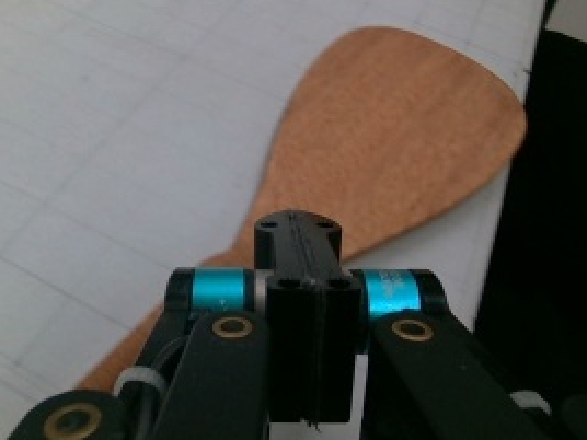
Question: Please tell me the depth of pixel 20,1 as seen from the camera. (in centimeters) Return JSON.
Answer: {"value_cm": 18.0}

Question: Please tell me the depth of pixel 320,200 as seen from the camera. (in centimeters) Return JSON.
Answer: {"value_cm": 14.9}

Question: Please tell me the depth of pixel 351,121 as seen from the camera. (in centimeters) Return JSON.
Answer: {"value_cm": 16.9}

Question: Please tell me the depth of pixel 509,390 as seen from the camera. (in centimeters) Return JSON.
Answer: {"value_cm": 6.0}

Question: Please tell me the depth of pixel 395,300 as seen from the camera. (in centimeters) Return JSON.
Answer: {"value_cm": 7.7}

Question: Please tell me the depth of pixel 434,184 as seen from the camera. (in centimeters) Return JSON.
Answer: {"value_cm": 15.9}

